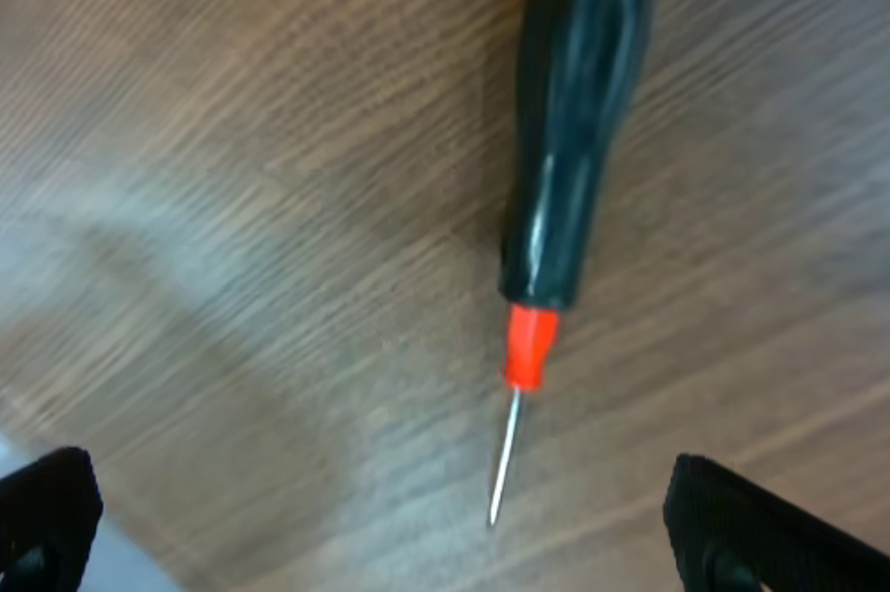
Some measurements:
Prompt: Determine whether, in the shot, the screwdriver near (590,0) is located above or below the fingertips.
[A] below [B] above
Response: [B] above

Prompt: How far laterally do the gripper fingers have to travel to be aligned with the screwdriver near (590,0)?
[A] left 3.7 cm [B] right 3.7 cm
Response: [B] right 3.7 cm

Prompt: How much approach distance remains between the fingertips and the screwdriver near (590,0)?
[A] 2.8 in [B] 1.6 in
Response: [B] 1.6 in

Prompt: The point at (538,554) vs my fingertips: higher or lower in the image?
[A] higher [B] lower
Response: [B] lower

